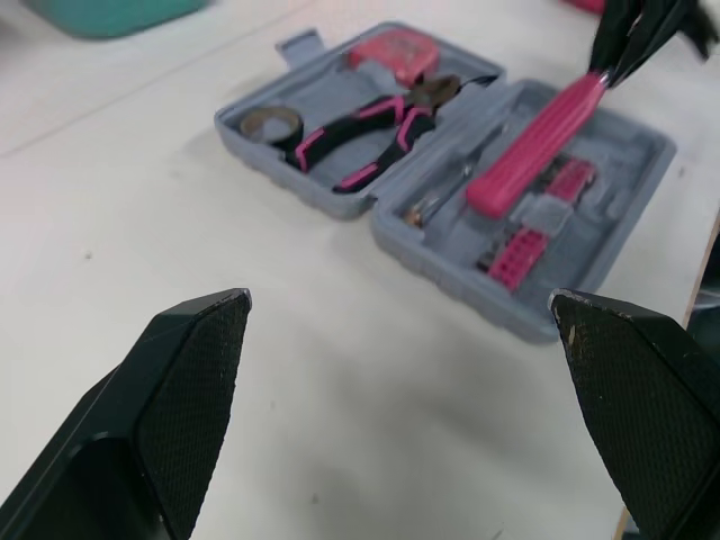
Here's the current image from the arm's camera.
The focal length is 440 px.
- From the camera, how far is pixel (411,30) (inches)? Return JSON.
- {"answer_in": 14.4}
- Checking: how far is the tool case located at (630,168) from my camera right now (inches)? Return JSON.
- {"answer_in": 11.6}
- As seen in the photo, which lies farther from the camera: pixel (408,261) or pixel (353,507)? Return JSON.
- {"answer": "pixel (408,261)"}
- Estimate the real-world distance between the tool case located at (630,168) and pixel (353,507). (Unit: inches) Return JSON.
- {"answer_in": 10.8}
- How much distance separates the camera from pixel (600,371) (inches)? Return JSON.
- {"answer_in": 3.3}
